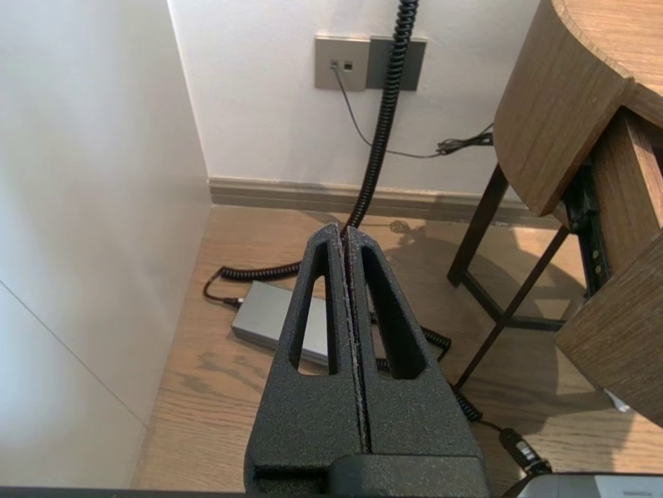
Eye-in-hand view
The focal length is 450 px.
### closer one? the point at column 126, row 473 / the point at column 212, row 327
point at column 126, row 473

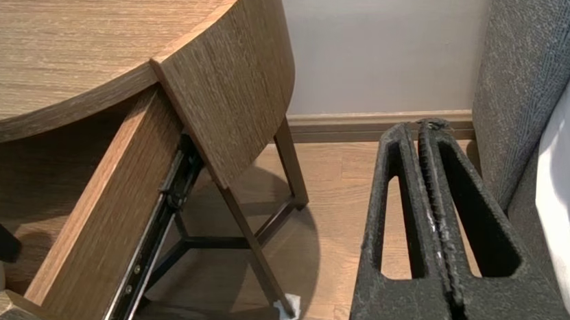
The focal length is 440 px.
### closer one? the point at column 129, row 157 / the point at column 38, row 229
point at column 129, row 157

